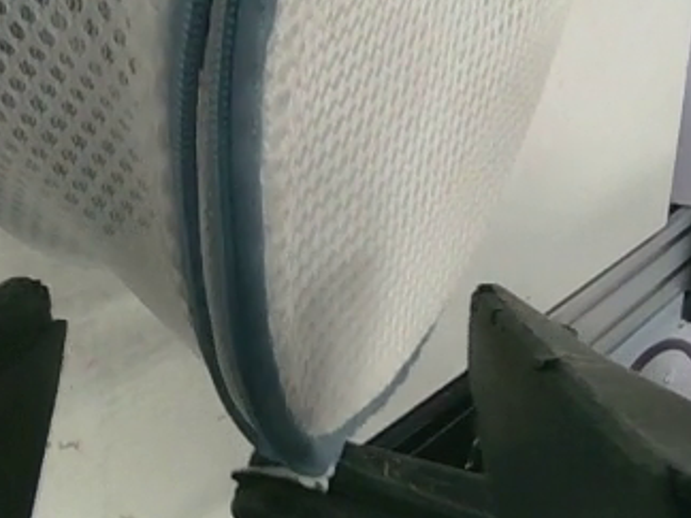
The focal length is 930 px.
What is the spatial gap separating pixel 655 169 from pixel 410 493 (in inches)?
19.01

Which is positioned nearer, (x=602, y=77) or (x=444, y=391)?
(x=444, y=391)

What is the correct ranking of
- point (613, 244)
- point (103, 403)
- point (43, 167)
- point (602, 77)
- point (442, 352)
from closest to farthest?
point (43, 167) → point (103, 403) → point (442, 352) → point (602, 77) → point (613, 244)

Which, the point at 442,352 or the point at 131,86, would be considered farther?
the point at 442,352

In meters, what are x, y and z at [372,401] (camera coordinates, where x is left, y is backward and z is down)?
(-0.005, -0.178, 0.027)

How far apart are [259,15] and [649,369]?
657mm

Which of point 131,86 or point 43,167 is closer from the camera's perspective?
point 131,86

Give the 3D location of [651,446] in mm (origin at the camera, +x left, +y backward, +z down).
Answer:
(-27, -84, 16)

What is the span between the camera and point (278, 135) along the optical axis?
113 millimetres

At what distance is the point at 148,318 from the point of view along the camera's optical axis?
11.65 inches

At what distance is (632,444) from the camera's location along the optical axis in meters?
0.09

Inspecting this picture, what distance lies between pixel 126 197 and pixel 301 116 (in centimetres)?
2.8

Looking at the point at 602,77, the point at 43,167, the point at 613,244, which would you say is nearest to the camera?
the point at 43,167

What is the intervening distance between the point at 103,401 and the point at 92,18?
201 mm

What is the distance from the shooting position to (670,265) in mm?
678

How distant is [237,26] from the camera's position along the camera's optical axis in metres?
0.10

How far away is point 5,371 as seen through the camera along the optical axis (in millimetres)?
119

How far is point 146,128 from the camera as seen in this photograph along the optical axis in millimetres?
113

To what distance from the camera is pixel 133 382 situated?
298mm

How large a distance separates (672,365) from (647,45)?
299 millimetres

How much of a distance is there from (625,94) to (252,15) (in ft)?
1.56

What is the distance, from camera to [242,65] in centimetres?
10.5

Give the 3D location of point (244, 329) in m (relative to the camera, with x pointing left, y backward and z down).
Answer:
(0.014, -0.129, 0.010)
